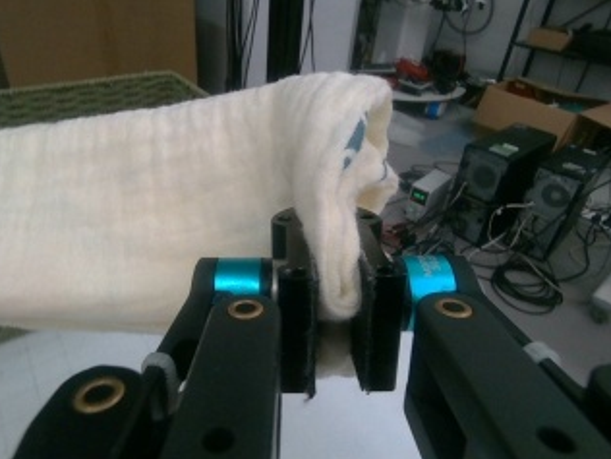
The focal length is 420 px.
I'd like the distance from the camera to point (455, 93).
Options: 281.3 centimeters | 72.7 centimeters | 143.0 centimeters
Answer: 281.3 centimeters
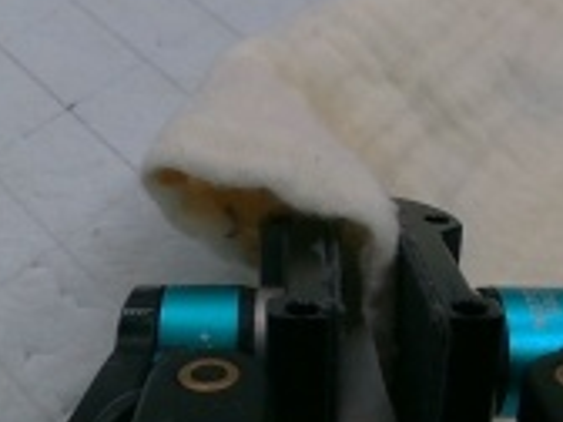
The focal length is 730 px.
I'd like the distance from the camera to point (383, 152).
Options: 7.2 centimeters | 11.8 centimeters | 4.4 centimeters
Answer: 11.8 centimeters
